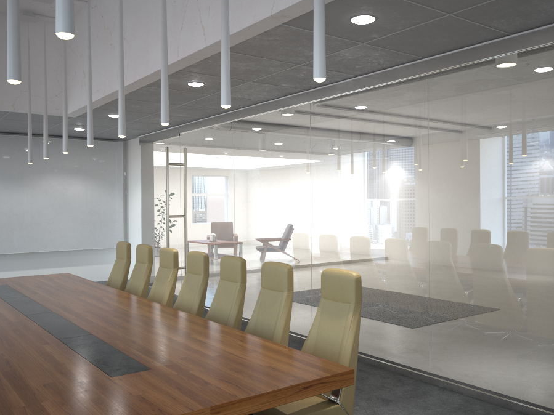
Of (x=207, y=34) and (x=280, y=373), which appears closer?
(x=280, y=373)

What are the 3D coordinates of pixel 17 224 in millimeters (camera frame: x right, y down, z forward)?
(-5434, 356, 11589)

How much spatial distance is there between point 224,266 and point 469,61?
10.8 ft

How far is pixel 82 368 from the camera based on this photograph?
3.58 meters

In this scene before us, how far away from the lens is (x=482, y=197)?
17.4 feet

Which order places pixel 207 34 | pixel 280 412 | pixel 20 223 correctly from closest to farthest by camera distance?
1. pixel 280 412
2. pixel 207 34
3. pixel 20 223

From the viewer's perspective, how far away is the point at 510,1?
13.7 ft

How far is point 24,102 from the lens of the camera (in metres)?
8.90

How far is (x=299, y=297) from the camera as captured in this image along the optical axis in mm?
7686

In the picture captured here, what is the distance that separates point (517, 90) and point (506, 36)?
1.70ft

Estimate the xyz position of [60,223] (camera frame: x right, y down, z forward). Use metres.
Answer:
(-4.74, 0.36, 12.08)

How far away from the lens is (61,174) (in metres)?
12.1

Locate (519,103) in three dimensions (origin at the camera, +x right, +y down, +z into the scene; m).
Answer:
(2.24, -0.96, 4.99)

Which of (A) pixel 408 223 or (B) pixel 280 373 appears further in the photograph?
(A) pixel 408 223

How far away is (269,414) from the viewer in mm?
3917

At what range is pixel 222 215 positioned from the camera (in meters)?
9.40

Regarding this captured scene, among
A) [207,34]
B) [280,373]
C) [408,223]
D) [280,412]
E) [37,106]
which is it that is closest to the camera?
[280,373]

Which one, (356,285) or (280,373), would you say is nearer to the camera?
(280,373)

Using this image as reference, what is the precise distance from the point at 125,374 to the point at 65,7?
2237 mm

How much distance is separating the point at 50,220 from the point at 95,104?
15.0 feet

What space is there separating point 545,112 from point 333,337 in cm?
273

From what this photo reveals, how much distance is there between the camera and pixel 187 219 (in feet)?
34.4

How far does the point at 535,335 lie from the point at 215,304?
3147 millimetres
